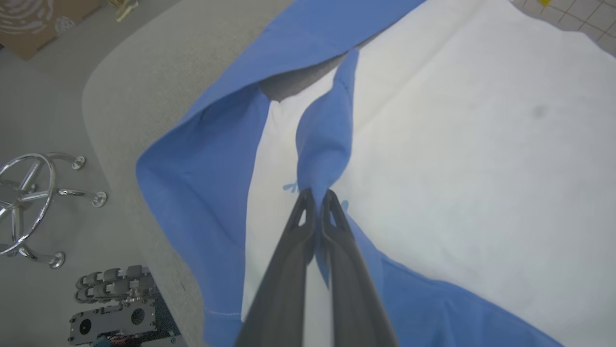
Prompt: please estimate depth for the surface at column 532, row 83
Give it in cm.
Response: 20.3 cm.

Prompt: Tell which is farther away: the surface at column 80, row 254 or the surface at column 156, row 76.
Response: The surface at column 80, row 254.

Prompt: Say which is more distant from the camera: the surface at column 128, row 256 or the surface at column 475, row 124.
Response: The surface at column 128, row 256.

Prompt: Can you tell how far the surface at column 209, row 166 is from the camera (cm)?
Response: 21.5 cm.

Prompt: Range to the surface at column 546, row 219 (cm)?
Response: 15.7 cm.

